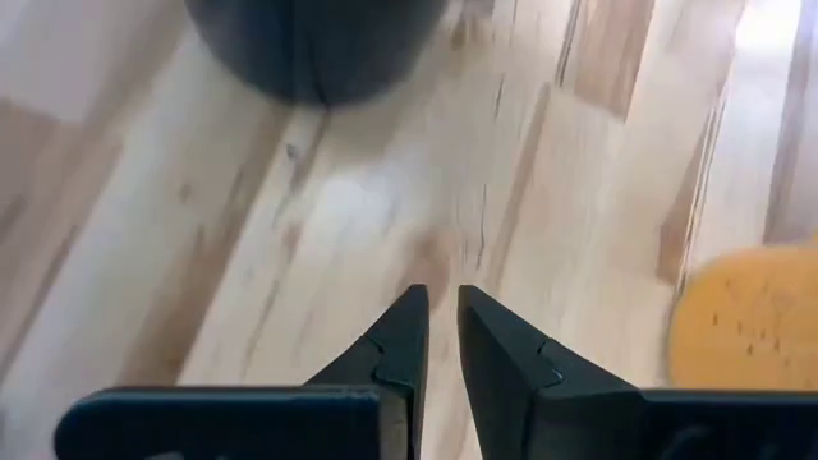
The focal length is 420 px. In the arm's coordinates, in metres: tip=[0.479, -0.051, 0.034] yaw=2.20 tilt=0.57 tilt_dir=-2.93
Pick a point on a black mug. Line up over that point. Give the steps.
Black mug: at (320, 51)
Spot straight below the gripper: (410, 306)
Offset right in the picture ≈ -0.035 m
Offset up in the picture ≈ 0.091 m
Picture right, in the arm's axes = (cos(yaw), sin(yaw)) = (cos(2.20), sin(2.20)) = (-0.589, 0.808)
Picture up, in the arm's axes = (-sin(yaw), cos(yaw)) = (-0.808, -0.589)
Move = offset right × picture right + offset up × picture up = -0.035 × (-0.589, 0.808) + 0.091 × (-0.808, -0.589) = (-0.053, -0.082) m
Target = tip + move = (0.479, -0.051) + (-0.053, -0.082) = (0.426, -0.133) m
Distance to move = √((-0.053)² + (-0.082)²) = 0.098 m
Lined up before the move (within 0.02 m)? 0.098 ≥ 0.02, so no
